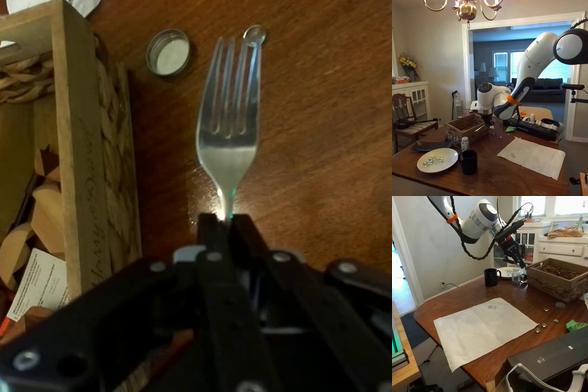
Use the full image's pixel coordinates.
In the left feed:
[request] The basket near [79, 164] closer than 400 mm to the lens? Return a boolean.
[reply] True
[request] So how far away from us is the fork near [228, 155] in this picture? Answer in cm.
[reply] 17.5 cm or so.
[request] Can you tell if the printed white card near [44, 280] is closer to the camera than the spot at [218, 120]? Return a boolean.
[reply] False
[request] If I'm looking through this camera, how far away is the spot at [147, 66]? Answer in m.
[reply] Its depth is about 0.385 m.
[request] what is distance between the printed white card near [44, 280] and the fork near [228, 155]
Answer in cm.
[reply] About 26.6 cm.
